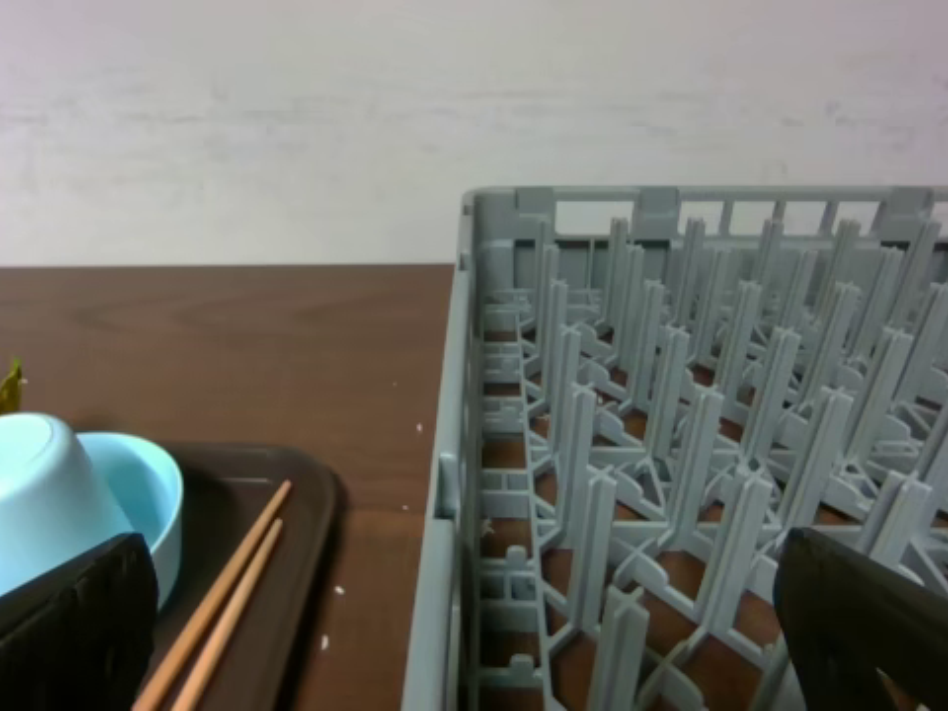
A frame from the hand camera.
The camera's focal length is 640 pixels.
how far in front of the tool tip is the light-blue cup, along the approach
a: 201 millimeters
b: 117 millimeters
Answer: b
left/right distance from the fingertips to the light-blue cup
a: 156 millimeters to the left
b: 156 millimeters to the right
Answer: a
